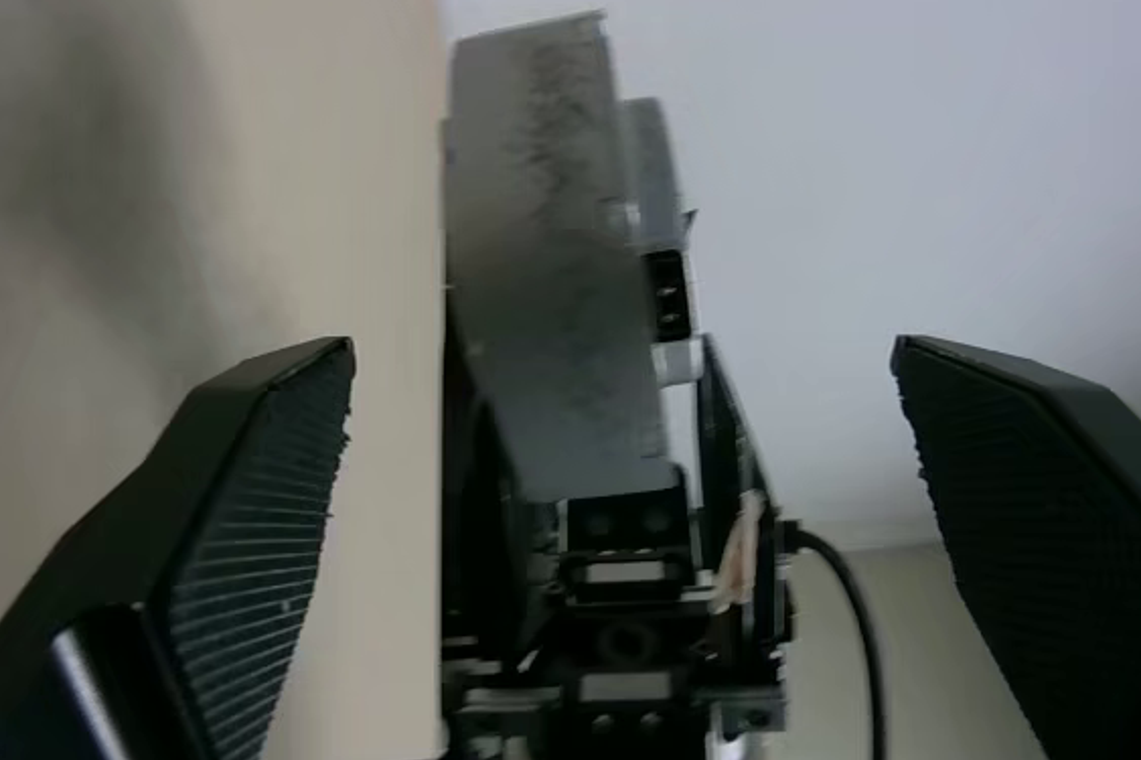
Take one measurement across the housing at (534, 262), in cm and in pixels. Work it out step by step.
Real span ~ 2.5 cm
Edges: (447, 275), (642, 248)
Span in pixels = sqrt((642 - 447)**2 + (275 - 248)**2) = 197 px
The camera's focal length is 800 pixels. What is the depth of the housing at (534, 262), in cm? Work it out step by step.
Distance from the camera = focal length * real span / span in pixels = 800 * 2.5 / 197 = 10.2 cm
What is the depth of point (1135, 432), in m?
0.07
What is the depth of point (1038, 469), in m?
0.07
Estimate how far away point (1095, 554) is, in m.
0.07
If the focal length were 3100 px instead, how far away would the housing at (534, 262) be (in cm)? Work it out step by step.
Distance from the camera = focal length * real span / span in pixels = 3100 * 2.5 / 197 = 39.3 cm
